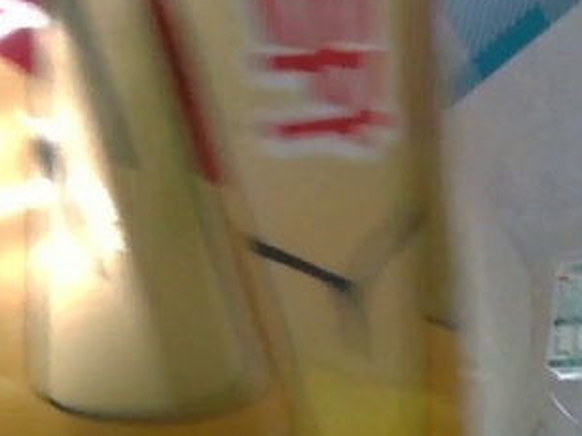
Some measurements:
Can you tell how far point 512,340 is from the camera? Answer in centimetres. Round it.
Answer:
44
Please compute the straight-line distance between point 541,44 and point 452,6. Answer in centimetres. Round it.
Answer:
9
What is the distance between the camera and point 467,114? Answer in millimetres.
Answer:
694
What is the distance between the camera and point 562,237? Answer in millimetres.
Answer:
546
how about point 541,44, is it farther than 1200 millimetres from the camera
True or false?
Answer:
false
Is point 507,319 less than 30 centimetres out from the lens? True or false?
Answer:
false
